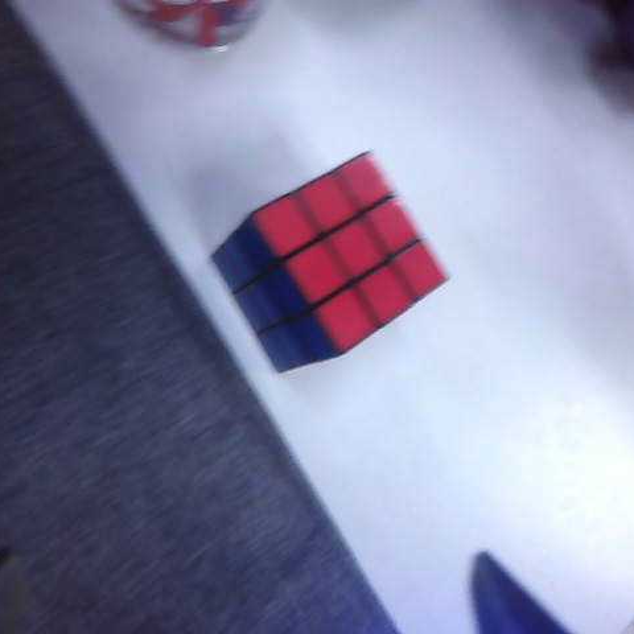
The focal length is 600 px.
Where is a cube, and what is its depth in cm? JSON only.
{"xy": [322, 264], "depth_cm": 20.2}
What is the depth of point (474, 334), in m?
0.294
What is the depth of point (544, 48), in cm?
35.3
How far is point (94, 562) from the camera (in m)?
0.191
